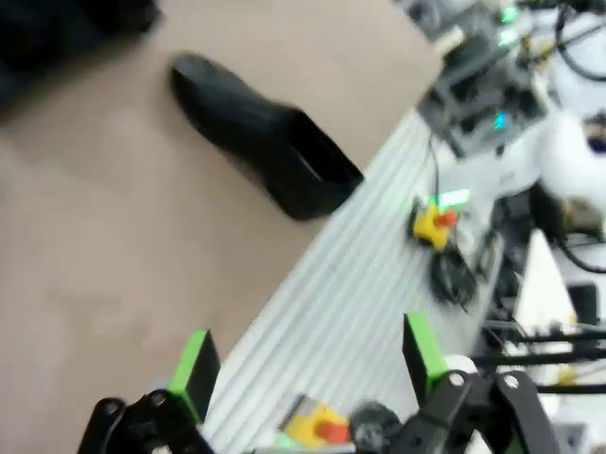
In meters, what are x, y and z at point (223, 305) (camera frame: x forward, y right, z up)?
(0.362, -0.087, -0.078)

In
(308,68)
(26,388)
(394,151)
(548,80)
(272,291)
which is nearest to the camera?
(26,388)

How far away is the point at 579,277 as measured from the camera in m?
2.084

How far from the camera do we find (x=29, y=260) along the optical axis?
25.7cm

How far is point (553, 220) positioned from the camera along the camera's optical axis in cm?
200.9

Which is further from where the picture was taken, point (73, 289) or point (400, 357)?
point (400, 357)

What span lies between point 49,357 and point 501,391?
35.2cm

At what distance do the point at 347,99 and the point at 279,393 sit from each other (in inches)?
19.60

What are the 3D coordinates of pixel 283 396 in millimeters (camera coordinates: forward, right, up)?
(524, -34, -269)

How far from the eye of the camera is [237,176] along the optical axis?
402mm

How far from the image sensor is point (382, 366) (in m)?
0.650

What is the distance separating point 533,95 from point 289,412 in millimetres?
2764

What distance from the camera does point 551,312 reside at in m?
0.941

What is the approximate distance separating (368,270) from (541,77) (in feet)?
8.755

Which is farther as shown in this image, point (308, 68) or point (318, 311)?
point (318, 311)

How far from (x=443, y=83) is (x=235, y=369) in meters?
2.623

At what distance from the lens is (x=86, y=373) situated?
26.8 centimetres

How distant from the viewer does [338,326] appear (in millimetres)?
609

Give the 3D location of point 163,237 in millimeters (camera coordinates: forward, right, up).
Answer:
(340, -147, -5)

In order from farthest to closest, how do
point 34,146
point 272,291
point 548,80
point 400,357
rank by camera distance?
point 548,80 > point 400,357 > point 272,291 > point 34,146

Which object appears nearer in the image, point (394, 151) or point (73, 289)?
point (73, 289)

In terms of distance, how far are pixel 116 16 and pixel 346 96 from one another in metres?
0.381

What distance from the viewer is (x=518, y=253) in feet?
8.317
